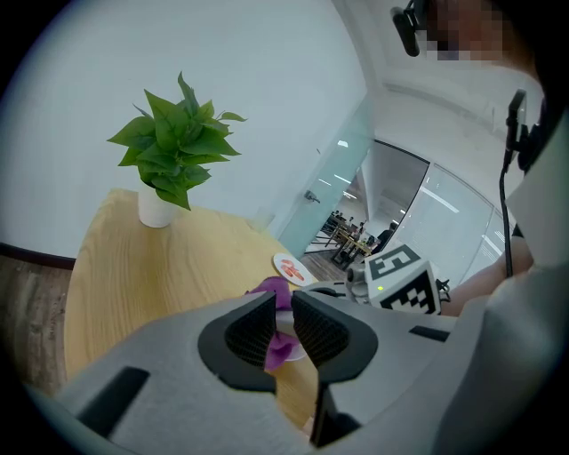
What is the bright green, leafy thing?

It is a potted plant with broad green leaves.

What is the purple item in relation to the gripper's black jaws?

Between the jaws

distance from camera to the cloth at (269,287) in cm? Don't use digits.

Sixteen centimetres.

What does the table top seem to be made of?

It seems to be made of light-coloured wood.

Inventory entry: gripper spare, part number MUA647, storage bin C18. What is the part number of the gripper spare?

MUA647

